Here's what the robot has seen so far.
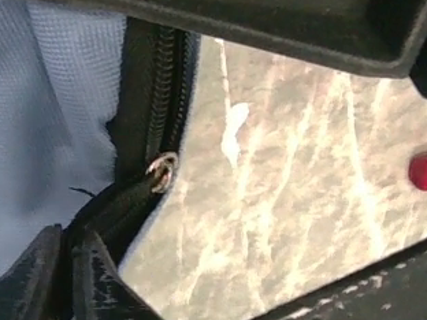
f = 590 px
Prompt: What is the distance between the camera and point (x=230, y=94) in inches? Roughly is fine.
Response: 12 inches.

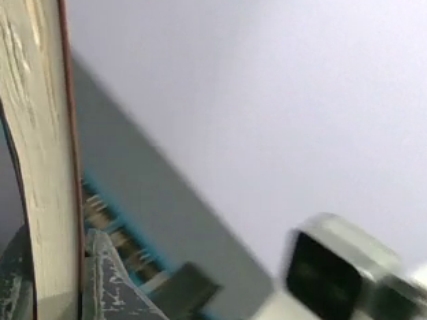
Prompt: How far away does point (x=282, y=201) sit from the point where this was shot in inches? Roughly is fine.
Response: 35 inches.

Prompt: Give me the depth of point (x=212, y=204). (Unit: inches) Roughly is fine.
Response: 35 inches.

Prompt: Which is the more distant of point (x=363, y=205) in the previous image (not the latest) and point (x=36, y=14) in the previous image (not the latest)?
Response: Point (x=363, y=205) in the previous image (not the latest).

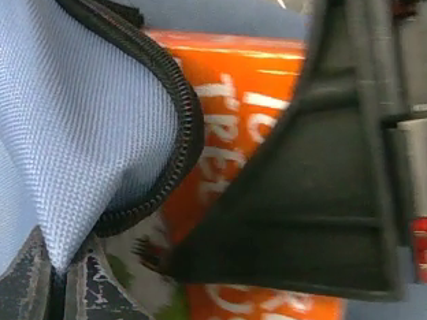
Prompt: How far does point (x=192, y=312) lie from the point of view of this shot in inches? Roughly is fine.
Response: 9 inches.

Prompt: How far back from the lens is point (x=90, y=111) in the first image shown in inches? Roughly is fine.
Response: 6 inches.

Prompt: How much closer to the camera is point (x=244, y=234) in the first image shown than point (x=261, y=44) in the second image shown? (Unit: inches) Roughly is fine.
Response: 21 inches.

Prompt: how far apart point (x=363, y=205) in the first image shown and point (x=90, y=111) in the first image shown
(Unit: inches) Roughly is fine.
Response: 11 inches.

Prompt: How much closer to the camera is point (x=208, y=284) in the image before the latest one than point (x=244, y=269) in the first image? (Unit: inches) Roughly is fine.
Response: 2 inches.

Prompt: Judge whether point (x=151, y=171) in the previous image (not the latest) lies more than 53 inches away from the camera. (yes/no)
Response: No.

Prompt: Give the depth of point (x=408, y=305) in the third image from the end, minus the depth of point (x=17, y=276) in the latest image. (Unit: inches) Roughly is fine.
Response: 13 inches.

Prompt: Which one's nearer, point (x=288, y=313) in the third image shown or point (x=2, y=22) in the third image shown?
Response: Point (x=2, y=22) in the third image shown.

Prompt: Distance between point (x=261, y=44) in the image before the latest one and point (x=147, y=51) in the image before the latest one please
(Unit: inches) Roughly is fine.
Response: 7 inches.

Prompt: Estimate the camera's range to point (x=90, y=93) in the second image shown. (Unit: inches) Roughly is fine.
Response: 30 inches.

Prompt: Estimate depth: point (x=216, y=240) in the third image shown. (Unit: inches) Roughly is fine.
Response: 8 inches.

